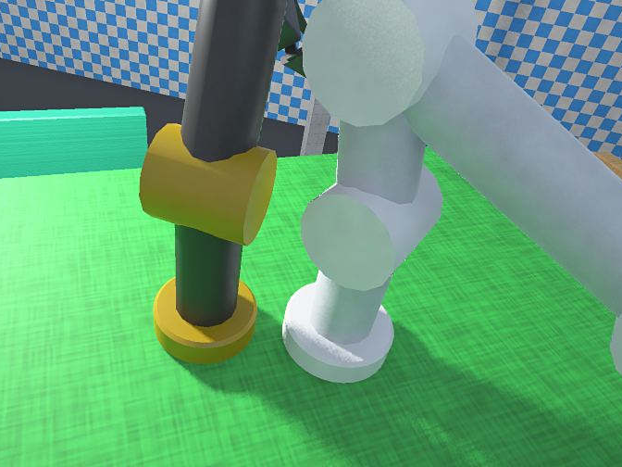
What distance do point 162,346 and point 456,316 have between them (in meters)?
0.36

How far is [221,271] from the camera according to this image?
437mm

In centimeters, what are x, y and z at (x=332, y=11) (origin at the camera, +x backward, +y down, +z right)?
(-31.3, -14.5, 1.4)

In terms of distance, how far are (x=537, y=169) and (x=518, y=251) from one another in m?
0.44

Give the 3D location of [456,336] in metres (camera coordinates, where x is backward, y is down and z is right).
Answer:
(-0.580, 0.123, 0.172)

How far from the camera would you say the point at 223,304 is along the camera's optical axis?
46.8 centimetres

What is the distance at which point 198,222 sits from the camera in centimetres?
38.4

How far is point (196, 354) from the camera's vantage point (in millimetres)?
471

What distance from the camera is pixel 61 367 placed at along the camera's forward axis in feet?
1.49

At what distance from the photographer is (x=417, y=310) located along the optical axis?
0.60m

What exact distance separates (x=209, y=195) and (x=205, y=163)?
26mm

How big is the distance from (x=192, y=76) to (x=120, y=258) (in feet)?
1.00

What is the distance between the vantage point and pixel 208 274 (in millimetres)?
433

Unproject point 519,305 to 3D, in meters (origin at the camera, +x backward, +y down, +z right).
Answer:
(-0.642, 0.094, 0.271)

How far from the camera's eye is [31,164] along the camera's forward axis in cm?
131.0

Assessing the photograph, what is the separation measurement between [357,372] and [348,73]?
30.0cm

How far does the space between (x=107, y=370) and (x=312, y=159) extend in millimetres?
505

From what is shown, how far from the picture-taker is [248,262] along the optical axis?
2.013ft
